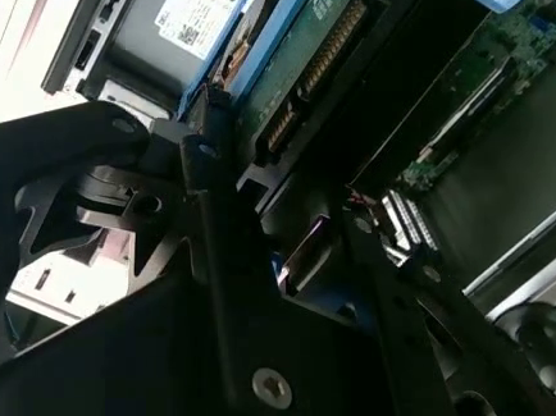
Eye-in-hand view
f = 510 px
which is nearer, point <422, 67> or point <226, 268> That's point <226, 268>.
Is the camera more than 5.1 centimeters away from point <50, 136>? yes
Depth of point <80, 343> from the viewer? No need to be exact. 6 centimeters.
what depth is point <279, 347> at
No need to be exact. Close to 7 centimeters.
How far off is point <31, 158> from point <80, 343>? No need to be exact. It's about 4 centimeters.
